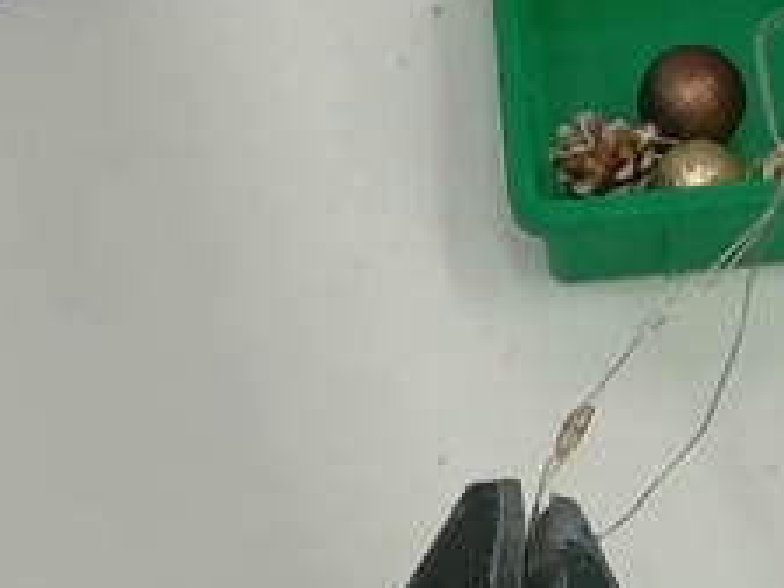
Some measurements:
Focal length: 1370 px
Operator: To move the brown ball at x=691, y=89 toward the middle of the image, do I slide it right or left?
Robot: Left.
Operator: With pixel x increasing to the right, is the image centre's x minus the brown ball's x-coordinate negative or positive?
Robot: Negative.
